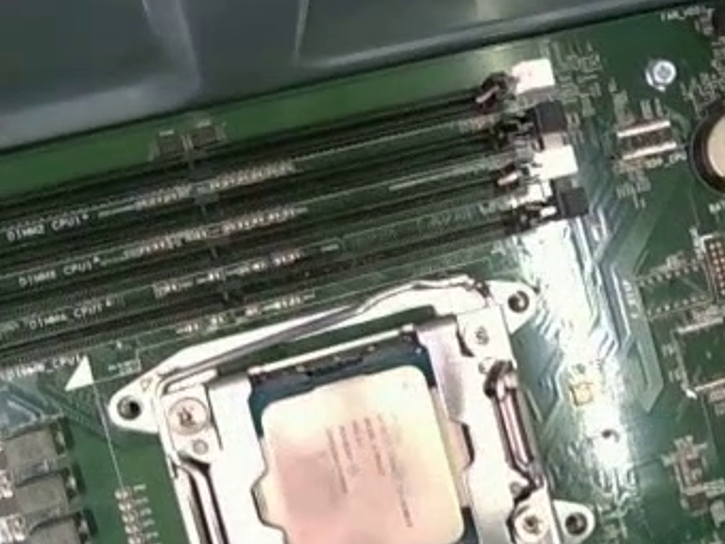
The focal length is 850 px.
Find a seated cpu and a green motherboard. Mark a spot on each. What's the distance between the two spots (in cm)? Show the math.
Seated cpu: at (351, 457), depth ≈ 19.0 cm
Green motherboard: at (702, 347), depth ≈ 21.4 cm
Gap in the image plane ≈ 9.1 cm
Depth gap = 21.4 − 19.0 = 2.4 cm
Distance = √(gap in the image plane² + depth gap²) = √(9.1² + 2.4²) = 9.4 cm
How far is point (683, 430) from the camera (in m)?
0.212
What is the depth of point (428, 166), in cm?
20.1
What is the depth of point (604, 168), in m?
0.211
